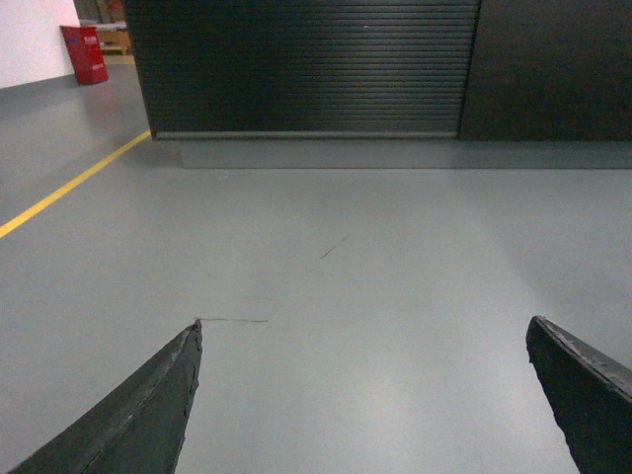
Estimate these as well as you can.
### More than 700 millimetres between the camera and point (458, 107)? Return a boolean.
True

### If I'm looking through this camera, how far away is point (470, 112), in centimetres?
167.7

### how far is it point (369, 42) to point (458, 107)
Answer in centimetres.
46.1

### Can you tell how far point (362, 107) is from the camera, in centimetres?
168.9

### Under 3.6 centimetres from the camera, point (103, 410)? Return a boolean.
False

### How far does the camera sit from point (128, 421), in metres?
0.069

